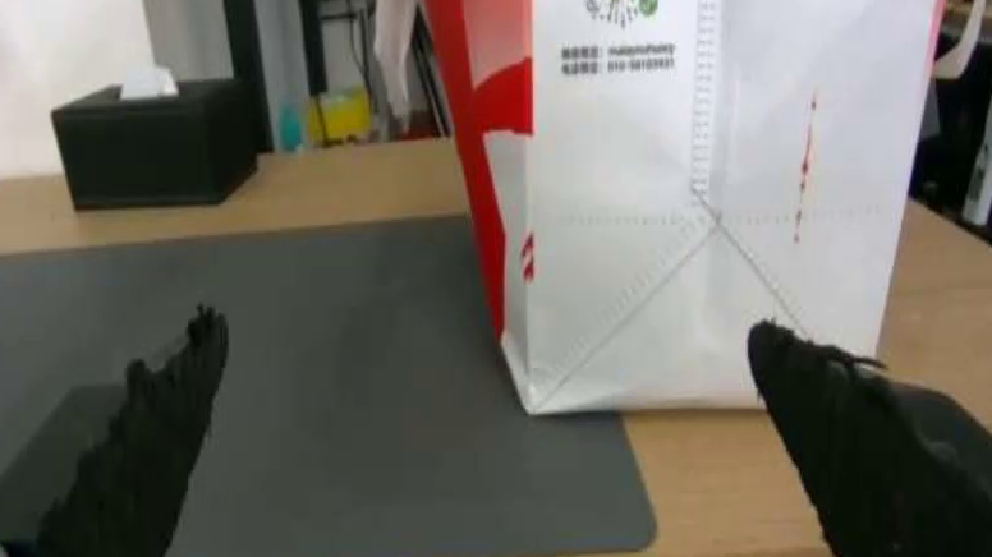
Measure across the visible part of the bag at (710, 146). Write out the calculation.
True size ≈ 25.5 cm
Edges: (458, 146), (914, 146)
Apparent size = 914 - 458 = 456 px
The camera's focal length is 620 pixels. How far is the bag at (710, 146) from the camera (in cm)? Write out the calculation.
Distance from the camera = focal length · true size / apparent size = 620 · 25.5 / 456 = 34.7 cm
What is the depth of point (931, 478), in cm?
8.1
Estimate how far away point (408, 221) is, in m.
0.664
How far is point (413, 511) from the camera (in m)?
0.364
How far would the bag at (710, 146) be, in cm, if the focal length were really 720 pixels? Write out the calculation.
Distance from the camera = focal length · true size / apparent size = 720 · 25.5 / 456 = 40.3 cm
